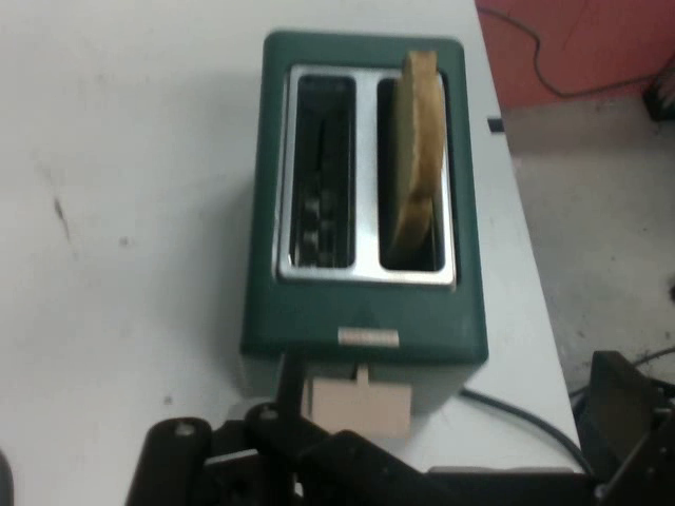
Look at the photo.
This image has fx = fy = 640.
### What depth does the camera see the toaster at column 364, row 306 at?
32.4 cm

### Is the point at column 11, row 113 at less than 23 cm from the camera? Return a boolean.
False

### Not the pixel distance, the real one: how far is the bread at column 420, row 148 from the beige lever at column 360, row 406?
13.2 cm

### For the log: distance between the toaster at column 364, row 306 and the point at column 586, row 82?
122.7 cm

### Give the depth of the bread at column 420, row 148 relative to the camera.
31.1 cm

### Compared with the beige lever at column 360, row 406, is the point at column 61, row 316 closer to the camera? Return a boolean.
False

